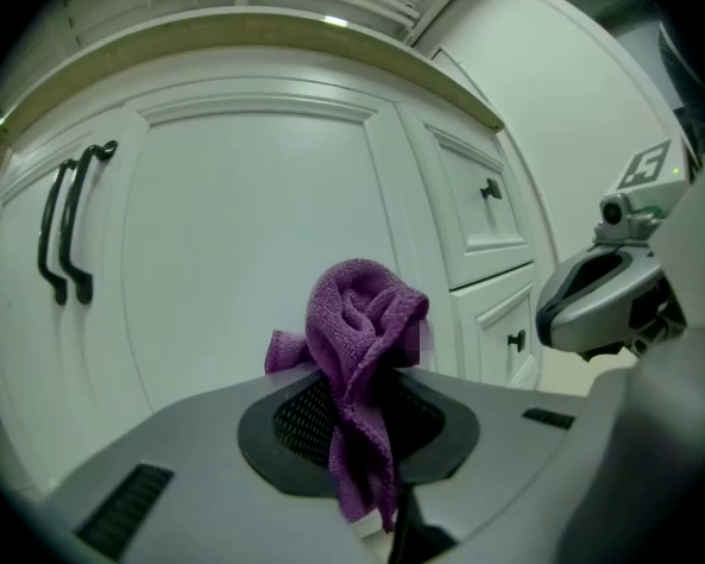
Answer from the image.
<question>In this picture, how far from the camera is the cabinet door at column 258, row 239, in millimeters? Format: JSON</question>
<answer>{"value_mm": 100}</answer>
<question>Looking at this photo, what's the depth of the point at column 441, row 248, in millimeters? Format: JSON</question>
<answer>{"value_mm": 151}</answer>
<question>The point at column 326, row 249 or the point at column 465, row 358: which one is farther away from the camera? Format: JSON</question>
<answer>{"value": "point at column 465, row 358"}</answer>
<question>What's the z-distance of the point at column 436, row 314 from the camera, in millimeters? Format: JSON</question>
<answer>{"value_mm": 142}</answer>
